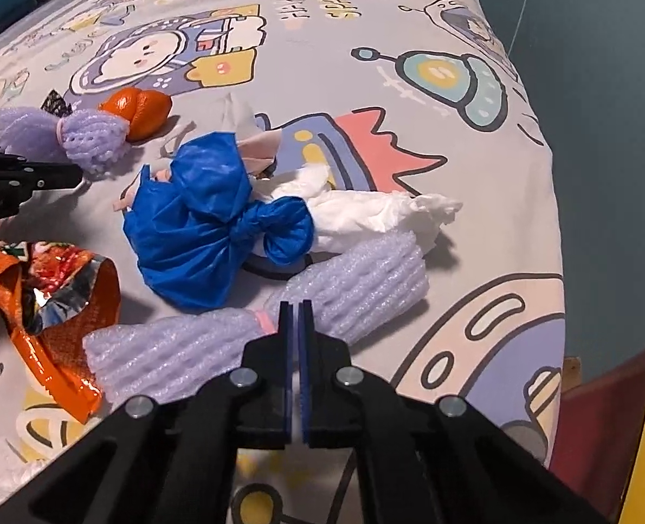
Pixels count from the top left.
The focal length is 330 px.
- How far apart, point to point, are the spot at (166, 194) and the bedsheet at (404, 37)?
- Close to 0.35 meters.
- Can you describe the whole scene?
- A black two-fingered gripper reaches over a pale sheet printed with cartoon rockets and a spacesuited character. On the sheet are knotted blue and white plastic, pale purple bundles tied with pink bands, and an orange crinkled wrapper. Another dark gripper-like part pokes in from the left, and a grey-blue wall shows at the upper right.
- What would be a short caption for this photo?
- Gripper above bundled plastic and wrappers
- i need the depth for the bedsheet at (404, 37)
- The depth is 0.32 meters.
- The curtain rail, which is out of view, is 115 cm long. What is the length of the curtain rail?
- 115 cm
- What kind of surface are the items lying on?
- They are lying on a pale fabric sheet printed with cartoon space pictures.
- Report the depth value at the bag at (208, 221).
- Maybe 0.13 meters.
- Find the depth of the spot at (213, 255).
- 0.13 meters or so.
